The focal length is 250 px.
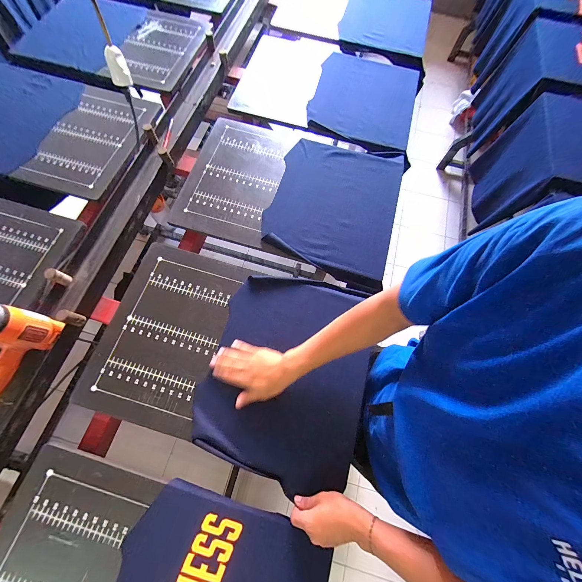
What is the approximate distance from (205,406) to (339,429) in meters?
0.30

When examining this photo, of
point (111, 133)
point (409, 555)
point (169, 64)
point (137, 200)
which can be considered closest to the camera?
point (409, 555)

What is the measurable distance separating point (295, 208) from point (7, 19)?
79.80 inches

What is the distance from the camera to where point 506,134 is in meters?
1.10

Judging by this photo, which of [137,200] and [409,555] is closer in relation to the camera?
[409,555]

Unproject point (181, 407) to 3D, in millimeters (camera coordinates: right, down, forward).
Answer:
(-232, 247, 537)

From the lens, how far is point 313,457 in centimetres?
53.9

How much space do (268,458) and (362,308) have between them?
1.198ft

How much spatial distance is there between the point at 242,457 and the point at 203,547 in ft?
0.52

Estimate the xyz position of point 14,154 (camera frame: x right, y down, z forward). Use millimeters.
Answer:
(-845, -417, 771)

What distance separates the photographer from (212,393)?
556 millimetres

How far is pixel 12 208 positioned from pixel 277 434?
92.3cm

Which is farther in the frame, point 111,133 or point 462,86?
point 462,86

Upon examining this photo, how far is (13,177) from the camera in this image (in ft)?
2.38

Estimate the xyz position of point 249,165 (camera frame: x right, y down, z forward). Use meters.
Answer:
(-0.125, -0.377, 0.761)

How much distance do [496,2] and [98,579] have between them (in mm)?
3137

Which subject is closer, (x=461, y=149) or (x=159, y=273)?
(x=159, y=273)

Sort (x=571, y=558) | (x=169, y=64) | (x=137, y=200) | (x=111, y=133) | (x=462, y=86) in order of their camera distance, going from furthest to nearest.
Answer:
(x=462, y=86) → (x=169, y=64) → (x=111, y=133) → (x=137, y=200) → (x=571, y=558)

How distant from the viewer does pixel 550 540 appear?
19.3 centimetres

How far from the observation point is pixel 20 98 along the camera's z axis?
0.84 metres

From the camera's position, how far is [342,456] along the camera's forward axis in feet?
1.80

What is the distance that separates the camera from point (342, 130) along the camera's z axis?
83.2 cm

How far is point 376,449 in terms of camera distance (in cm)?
54.0
